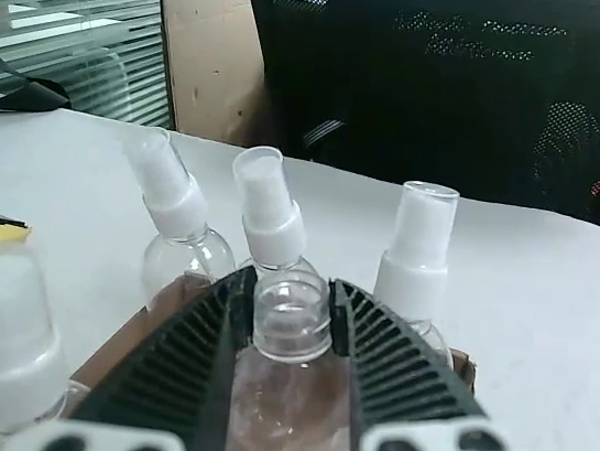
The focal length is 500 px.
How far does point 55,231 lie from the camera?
399mm

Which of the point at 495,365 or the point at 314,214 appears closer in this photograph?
the point at 495,365

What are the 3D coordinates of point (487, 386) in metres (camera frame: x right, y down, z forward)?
(0.111, 0.095, 0.294)

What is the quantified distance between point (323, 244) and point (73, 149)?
0.297 metres

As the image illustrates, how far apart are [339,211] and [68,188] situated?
247 millimetres

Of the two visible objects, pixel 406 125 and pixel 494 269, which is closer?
pixel 494 269

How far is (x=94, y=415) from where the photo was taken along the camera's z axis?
0.083m

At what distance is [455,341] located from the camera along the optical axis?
321mm

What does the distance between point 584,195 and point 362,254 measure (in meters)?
0.349

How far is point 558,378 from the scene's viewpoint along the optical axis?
0.987 ft

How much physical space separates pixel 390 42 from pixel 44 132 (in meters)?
0.399

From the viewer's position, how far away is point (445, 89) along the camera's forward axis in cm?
57.5

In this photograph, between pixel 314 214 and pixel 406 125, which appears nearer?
pixel 314 214

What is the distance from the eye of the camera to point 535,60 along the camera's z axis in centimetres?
50.3

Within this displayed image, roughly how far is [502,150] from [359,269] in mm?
315

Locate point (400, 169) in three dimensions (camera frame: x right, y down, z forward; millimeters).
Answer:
(135, -76, 664)

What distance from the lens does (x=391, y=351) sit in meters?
0.102

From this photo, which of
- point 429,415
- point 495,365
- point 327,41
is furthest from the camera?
point 327,41

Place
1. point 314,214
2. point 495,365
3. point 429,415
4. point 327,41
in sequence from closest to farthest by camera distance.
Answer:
point 429,415 → point 495,365 → point 314,214 → point 327,41

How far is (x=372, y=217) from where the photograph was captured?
440 mm

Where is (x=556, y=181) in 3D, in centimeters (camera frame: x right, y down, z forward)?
(30.6, -5.3, 58.7)

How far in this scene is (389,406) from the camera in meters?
0.087

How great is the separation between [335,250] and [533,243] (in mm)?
172
